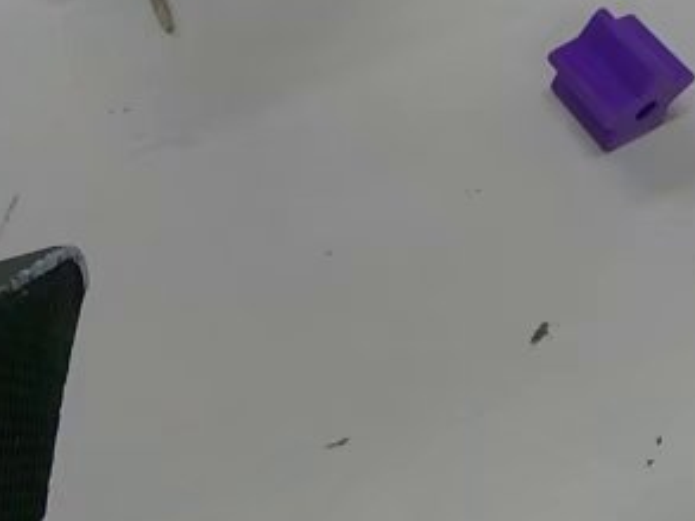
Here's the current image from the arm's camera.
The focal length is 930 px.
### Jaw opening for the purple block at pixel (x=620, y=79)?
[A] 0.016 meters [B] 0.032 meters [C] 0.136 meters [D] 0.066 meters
B

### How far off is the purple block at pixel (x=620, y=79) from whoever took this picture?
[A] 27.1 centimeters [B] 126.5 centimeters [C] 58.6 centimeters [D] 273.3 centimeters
A

